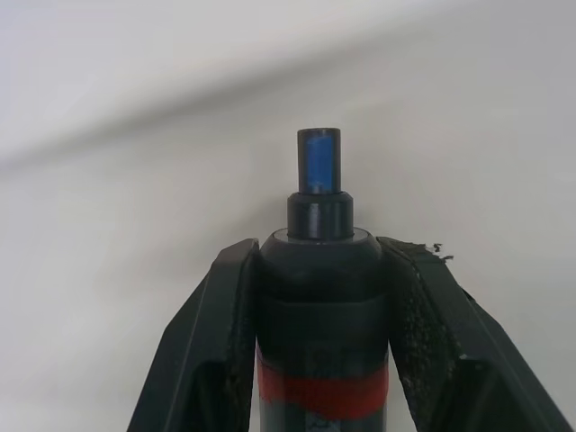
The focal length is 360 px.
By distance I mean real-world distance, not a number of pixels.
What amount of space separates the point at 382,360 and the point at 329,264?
27 millimetres

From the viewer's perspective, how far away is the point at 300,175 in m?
0.086

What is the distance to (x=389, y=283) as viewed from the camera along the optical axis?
8.3 centimetres

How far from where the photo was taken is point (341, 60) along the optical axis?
12.5cm

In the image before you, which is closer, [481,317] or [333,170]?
[481,317]

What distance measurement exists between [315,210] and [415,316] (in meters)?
0.031

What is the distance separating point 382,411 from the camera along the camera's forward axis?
8.6 centimetres

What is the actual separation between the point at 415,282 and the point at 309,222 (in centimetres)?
2.7

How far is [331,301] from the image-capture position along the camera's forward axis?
7.7cm

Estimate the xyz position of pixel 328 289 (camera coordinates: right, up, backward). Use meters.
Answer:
(0.009, -0.015, -0.078)

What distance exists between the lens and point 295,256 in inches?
3.21

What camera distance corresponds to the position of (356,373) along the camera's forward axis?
0.260ft

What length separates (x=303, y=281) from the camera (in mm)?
78

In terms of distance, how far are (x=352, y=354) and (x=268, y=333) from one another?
0.064 feet

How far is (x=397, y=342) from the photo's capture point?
3.19 inches

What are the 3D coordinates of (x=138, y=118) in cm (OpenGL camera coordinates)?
(-5.6, 3.8, -13.1)

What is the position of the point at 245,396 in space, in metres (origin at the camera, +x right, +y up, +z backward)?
(-0.009, -0.035, -0.071)

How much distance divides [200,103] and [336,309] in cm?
9.0

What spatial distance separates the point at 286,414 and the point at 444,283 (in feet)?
0.155
